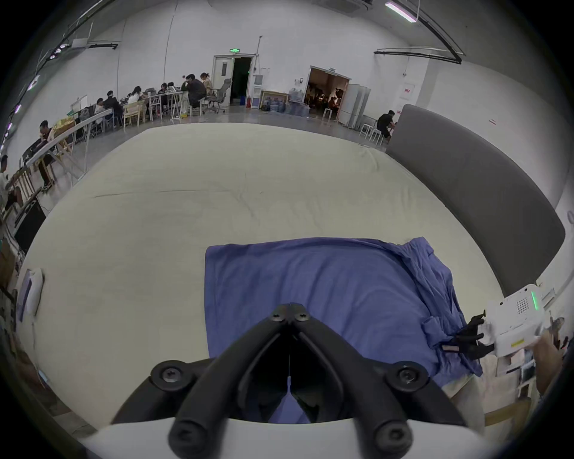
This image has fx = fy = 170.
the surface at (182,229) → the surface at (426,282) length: 21.2 inches
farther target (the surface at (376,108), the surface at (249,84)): the surface at (376,108)
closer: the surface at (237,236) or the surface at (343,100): the surface at (237,236)
